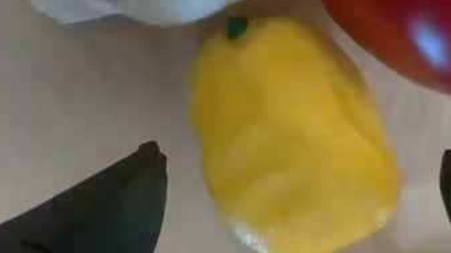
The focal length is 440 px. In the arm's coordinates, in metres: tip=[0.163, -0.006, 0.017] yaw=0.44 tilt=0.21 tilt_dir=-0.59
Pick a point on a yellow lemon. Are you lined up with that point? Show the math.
Yellow lemon: at (299, 163)
Spot straight below the gripper: (312, 164)
Error right in the picture: about -0.006 m
Error up in the picture: about 0.011 m
Picture right, in the arm's axes = (cos(yaw), sin(yaw)) = (cos(0.44), sin(0.44)) = (0.905, 0.426)
Picture up, in the arm's axes = (-sin(yaw), cos(yaw)) = (-0.426, 0.905)
Move = error right * picture right + error up * picture up = -0.006 * (0.905, 0.426) + 0.011 * (-0.426, 0.905) = (-0.010, 0.007) m
Target = tip + move = (0.163, -0.006) + (-0.010, 0.007) = (0.153, 0.001) m
Distance to move = sqrt((-0.010)^2 + 0.007^2) = 0.012 m
Lined up (within 0.02 m)? 0.012 < 0.02, so yes
